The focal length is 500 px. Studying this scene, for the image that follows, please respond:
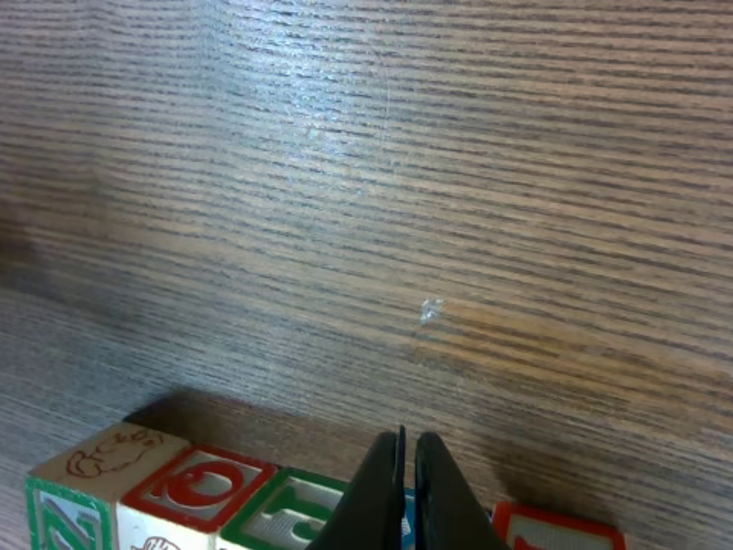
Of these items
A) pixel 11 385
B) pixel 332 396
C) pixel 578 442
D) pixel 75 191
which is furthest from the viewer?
pixel 11 385

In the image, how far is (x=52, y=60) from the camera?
5.72 inches

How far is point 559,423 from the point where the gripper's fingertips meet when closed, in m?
0.038

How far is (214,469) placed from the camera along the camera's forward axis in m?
0.140

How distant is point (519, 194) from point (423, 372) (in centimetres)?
4.7

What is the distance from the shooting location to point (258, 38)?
120 mm

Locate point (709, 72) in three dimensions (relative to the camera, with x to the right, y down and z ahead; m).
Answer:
(0.063, -0.038, 0.086)

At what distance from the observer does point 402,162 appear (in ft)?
0.366

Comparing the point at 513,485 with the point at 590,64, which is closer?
the point at 590,64

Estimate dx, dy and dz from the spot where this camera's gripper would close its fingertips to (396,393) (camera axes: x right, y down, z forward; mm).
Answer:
(0, -5, 29)

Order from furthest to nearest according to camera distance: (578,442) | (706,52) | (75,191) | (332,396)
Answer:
(75,191) → (332,396) → (578,442) → (706,52)

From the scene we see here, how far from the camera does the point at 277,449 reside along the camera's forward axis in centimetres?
14.1

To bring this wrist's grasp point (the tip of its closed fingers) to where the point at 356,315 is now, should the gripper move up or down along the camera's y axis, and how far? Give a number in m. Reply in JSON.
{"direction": "up", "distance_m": 0.025}

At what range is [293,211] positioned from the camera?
4.91 inches

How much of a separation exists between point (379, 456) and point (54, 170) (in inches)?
5.24

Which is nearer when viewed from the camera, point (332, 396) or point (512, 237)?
point (512, 237)

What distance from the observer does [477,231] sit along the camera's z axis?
0.108 metres

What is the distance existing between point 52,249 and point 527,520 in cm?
15.6

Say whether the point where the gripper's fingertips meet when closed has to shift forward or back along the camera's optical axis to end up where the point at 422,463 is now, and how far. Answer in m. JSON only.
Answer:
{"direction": "back", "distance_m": 0.017}

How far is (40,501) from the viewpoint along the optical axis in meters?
0.137

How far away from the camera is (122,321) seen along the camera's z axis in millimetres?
154

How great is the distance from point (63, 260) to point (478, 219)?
128 mm

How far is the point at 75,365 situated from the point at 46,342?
0.52 inches

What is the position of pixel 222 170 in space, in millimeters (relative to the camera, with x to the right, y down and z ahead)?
(-37, -27, 130)

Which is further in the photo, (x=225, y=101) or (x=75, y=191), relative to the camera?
(x=75, y=191)

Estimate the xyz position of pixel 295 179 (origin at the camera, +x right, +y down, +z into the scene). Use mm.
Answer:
(-17, -23, 123)

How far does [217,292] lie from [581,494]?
0.343 ft
